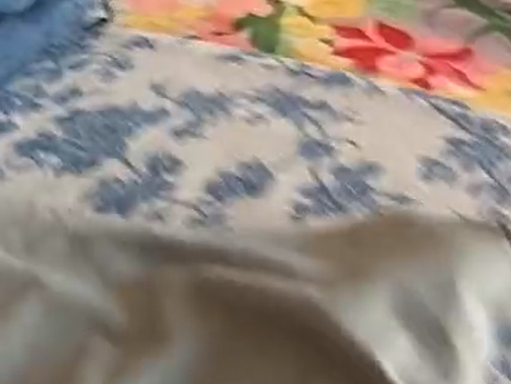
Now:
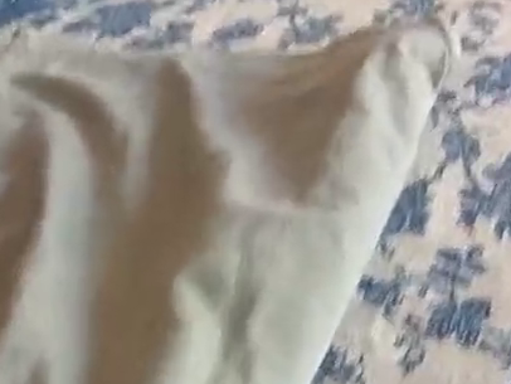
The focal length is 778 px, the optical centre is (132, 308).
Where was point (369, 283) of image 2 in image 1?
out of view
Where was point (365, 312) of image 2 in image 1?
out of view
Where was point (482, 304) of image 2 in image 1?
out of view
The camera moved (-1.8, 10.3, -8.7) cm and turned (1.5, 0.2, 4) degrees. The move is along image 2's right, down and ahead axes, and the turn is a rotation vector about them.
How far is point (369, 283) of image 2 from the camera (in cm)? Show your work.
In image 1: out of view, so can't triangulate
Depth by eye ~ 23.7 cm
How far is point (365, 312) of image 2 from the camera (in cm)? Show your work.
In image 1: out of view, so can't triangulate
Depth by eye ~ 22.8 cm
